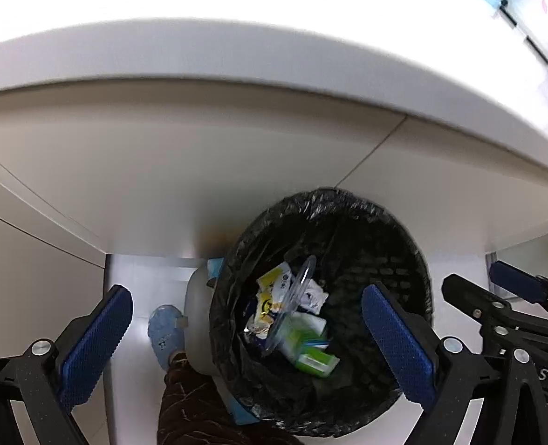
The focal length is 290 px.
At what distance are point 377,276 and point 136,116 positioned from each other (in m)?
0.373

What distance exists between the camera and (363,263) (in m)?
0.414

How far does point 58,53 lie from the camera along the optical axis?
0.091 metres

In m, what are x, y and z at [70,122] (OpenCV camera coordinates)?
(-0.152, -0.075, 0.167)

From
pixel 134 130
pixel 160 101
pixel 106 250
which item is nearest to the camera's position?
pixel 160 101

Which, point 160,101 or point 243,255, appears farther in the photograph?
point 243,255

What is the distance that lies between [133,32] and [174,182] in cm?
20.5

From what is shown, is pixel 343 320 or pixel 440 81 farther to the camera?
pixel 343 320

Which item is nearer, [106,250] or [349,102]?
[349,102]

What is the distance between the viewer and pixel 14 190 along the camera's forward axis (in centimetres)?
26.7

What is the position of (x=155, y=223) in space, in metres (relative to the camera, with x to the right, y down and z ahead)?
(-0.187, 0.002, 0.429)

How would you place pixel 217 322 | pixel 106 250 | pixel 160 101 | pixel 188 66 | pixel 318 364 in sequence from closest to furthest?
pixel 188 66, pixel 160 101, pixel 217 322, pixel 318 364, pixel 106 250

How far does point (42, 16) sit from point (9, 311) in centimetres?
39.4

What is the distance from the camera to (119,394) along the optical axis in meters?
0.694

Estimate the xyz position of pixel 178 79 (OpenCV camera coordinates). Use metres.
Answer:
(-0.055, -0.085, 0.149)

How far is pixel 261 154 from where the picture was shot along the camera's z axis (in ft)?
0.798

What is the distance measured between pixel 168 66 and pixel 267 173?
0.170 metres

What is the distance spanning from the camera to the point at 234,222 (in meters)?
0.434

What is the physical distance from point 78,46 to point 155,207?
0.285m

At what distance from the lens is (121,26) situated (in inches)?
3.49

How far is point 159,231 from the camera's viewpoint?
1.566 feet

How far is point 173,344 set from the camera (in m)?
0.747

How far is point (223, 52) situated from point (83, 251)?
620mm
